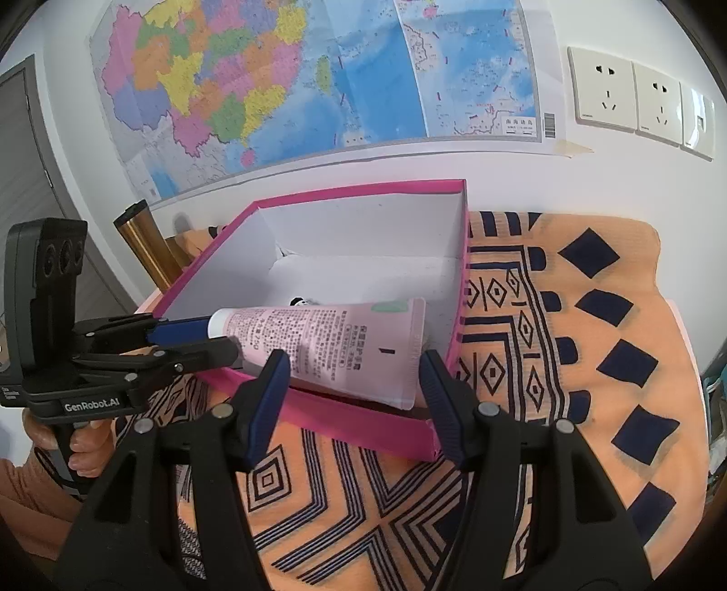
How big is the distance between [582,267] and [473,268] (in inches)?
5.69

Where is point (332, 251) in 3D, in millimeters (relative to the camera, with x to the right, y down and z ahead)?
(-28, -48, 390)

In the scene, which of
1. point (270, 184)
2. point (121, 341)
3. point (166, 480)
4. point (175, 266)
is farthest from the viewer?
point (175, 266)

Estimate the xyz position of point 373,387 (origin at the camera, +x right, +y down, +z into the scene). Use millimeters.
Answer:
(10, 47, 123)

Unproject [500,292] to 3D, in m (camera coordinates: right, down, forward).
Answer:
(0.162, 0.008, 0.277)

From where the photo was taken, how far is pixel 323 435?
0.704 ft

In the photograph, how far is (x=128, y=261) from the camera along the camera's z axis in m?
0.994

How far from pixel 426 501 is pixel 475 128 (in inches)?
13.58

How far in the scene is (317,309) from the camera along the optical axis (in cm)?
14.6

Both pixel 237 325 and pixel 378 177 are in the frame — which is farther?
pixel 378 177

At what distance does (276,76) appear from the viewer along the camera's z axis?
276 mm

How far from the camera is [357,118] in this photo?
288 mm

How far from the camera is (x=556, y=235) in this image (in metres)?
0.252

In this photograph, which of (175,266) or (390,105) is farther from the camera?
(175,266)

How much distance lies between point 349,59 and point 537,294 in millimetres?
335

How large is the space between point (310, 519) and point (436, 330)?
20.5 centimetres

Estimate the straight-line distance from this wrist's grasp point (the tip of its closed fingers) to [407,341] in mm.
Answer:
27

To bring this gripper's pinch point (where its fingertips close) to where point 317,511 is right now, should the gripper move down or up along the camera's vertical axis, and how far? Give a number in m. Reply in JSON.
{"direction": "down", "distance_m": 0.137}

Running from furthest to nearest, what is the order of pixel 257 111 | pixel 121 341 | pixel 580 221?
pixel 257 111, pixel 580 221, pixel 121 341

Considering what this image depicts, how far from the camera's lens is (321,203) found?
0.338 m

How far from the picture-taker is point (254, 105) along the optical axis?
1.034ft

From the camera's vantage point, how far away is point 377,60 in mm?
230

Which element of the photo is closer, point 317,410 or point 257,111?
point 317,410

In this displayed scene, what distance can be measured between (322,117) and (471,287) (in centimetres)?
27.1

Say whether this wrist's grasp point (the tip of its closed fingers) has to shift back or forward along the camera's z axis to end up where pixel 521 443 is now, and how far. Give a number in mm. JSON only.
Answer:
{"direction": "back", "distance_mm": 70}

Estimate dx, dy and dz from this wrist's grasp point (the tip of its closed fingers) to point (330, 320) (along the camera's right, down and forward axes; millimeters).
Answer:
(-12, -19, 7)

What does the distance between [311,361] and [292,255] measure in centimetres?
31.2
